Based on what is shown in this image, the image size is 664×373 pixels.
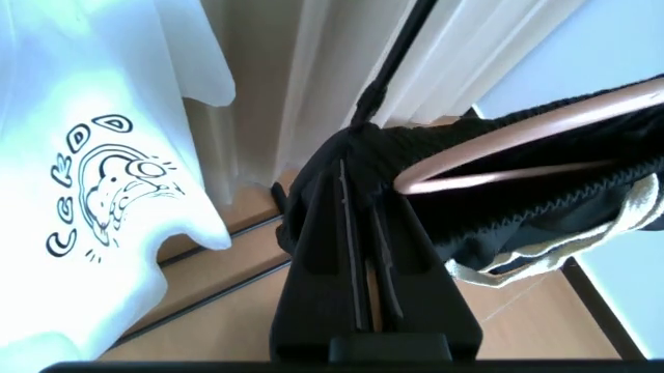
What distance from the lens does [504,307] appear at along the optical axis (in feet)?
4.403

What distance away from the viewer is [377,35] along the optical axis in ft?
2.382

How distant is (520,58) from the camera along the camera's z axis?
126.7 cm

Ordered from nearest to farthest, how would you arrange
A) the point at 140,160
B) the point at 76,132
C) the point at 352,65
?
the point at 76,132 → the point at 140,160 → the point at 352,65

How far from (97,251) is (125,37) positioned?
0.801ft

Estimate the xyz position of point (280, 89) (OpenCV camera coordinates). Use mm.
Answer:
(-104, -210, 730)

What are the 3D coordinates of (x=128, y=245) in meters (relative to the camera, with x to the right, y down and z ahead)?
(-0.311, 0.090, 0.523)

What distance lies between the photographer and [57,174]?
0.307 m

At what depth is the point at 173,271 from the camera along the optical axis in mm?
1095

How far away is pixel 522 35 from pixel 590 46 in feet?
0.715

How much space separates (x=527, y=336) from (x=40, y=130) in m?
1.573

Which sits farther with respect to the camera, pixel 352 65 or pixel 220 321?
pixel 220 321

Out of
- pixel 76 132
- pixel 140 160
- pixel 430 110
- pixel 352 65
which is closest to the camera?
pixel 76 132

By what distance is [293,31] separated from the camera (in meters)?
0.581

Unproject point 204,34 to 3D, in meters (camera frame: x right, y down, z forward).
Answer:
(-0.151, -0.186, 0.412)

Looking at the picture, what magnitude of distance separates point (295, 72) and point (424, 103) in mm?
719

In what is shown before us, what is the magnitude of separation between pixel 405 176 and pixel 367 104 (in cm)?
40.0

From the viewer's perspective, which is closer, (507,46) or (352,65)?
(352,65)

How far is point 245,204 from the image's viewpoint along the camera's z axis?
123.1 cm

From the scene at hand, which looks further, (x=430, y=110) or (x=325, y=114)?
(x=430, y=110)

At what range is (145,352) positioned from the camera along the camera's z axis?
3.269 feet

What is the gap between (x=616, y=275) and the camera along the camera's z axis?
1.255 m

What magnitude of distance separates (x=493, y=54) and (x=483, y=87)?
303mm
